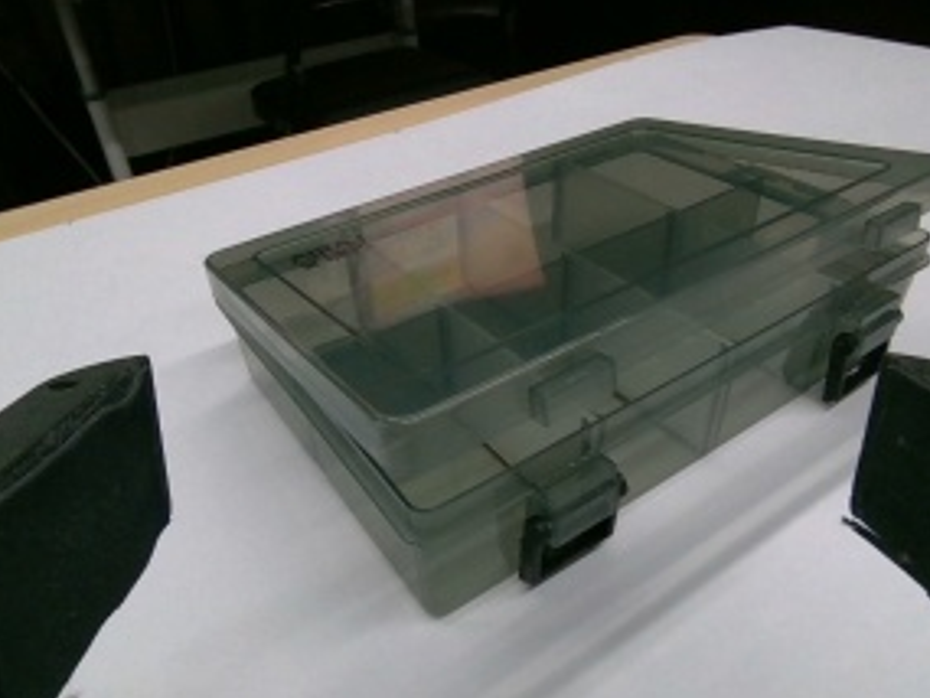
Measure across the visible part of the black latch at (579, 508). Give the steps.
True size ≈ 2.8 cm
Opposite edges: (524, 546), (622, 481)
Apparent size = √((622 − 524)² + (546 − 481)²) = 118 px
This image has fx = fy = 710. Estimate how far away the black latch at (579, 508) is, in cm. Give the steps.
Depth = focal length × true size / apparent size = 710 × 2.8 / 118 = 16.8 cm
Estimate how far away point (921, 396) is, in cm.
8.1
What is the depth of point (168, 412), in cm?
24.2
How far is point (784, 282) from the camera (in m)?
0.196
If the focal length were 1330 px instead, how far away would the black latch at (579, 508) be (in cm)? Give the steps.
Depth = focal length × true size / apparent size = 1330 × 2.8 / 118 = 31.6 cm
